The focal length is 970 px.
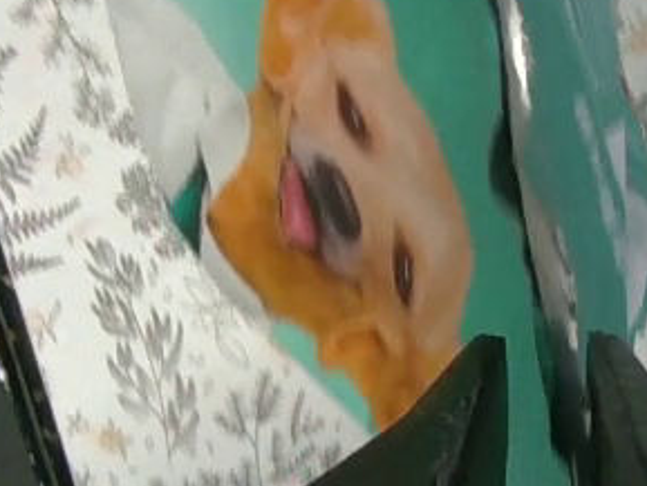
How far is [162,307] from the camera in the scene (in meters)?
0.48

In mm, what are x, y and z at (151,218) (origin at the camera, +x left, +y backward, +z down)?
(76, -477, -11)

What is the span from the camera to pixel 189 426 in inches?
19.11

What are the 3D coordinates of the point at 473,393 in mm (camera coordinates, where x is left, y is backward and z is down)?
(-18, -113, 18)

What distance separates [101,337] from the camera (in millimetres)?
481

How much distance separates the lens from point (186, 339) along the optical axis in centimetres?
48.3

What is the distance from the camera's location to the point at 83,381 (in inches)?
19.00

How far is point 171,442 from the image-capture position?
48.6cm

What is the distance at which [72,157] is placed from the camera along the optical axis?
475 millimetres

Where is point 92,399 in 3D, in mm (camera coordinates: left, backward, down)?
(102, -483, 72)

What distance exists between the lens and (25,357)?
48.1cm

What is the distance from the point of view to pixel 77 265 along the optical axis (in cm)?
47.9
